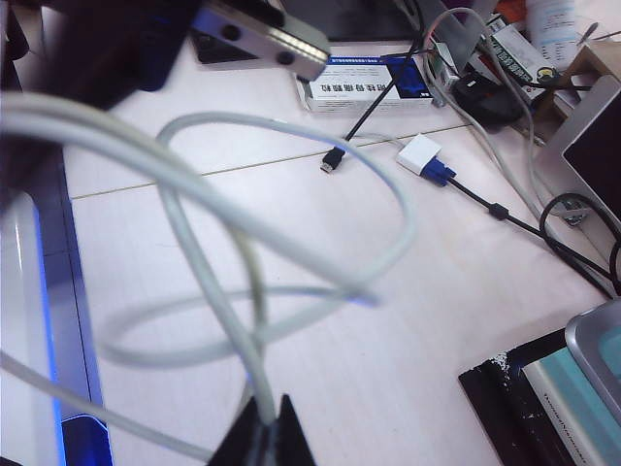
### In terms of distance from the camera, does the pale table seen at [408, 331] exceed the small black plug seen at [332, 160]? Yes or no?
No

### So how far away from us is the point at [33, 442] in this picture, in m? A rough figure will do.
Approximately 0.36 m

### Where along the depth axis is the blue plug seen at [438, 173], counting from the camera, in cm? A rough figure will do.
Approximately 59 cm

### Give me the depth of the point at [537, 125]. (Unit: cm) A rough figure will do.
Approximately 69 cm

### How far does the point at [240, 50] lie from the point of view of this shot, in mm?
Approximately 659 mm

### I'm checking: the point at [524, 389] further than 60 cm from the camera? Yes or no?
No

